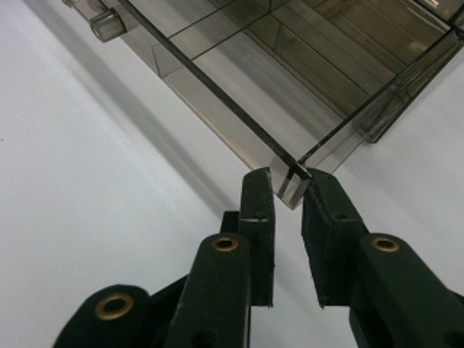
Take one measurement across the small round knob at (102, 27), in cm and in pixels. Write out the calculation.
Real size ~ 1.0 cm
Edge pixels: (93, 32), (120, 19)
Size in the image = sqrt((120 - 93)**2 + (32 - 19)**2) = 30 px
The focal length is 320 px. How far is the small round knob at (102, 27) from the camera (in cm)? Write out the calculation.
Distance = focal length * real size / size in the image = 320 * 1.0 / 30 = 10.7 cm
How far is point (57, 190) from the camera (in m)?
0.136
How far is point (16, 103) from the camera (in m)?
0.152
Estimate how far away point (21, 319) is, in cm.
11.4
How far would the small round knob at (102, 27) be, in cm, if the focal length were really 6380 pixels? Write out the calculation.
Distance = focal length * real size / size in the image = 6380 * 1.0 / 30 = 212.7 cm
